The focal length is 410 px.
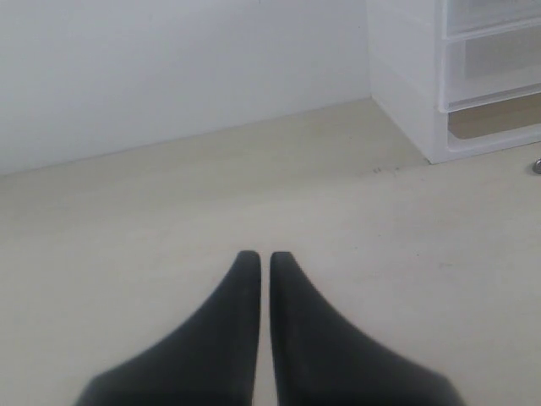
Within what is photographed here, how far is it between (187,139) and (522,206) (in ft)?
1.311

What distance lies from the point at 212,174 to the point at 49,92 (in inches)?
9.46

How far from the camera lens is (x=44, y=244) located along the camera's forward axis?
420 millimetres

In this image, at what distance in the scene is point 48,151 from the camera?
0.566 metres

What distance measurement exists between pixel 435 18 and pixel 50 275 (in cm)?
39.1

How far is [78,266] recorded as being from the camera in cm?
37.4

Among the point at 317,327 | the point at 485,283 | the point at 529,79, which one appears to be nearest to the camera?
the point at 317,327

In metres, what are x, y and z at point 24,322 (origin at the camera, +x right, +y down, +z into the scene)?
(-0.191, 0.108, 0.328)

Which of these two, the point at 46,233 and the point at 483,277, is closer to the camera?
the point at 483,277

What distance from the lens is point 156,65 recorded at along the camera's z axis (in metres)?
0.511

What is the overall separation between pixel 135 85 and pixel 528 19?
16.47 inches

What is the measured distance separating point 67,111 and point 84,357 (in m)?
0.353

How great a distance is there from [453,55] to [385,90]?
134mm

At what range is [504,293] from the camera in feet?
0.834

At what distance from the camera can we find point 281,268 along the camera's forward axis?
107mm

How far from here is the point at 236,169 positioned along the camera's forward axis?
46.3 cm

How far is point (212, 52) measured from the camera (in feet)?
1.664

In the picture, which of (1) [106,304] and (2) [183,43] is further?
(2) [183,43]

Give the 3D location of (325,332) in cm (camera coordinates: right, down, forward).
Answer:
(1.0, 2.6, 7.2)

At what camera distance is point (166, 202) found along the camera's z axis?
43.4 cm

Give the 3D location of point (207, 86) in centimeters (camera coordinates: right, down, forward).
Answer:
(-7.8, -12.4, 52.9)

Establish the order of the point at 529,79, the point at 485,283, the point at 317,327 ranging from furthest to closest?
the point at 529,79, the point at 485,283, the point at 317,327
